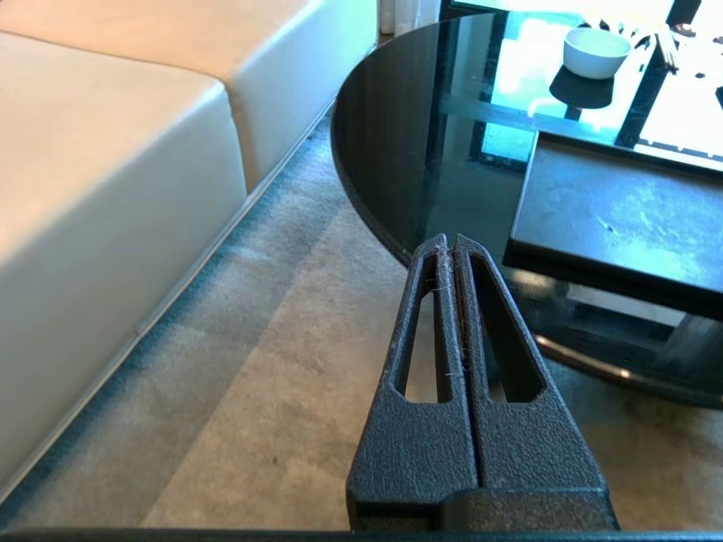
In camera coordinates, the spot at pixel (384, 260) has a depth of 113.8 centimetres.
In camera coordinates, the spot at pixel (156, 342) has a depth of 100.4 centimetres.
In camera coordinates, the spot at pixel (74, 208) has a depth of 62.6 centimetres.
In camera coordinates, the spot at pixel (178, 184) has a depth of 81.5 centimetres.
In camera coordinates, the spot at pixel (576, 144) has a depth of 66.2 centimetres.
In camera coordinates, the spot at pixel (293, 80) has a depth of 112.5 centimetres.
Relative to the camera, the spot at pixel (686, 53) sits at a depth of 92.2 centimetres.
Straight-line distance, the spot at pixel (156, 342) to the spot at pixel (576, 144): 84.2 centimetres.
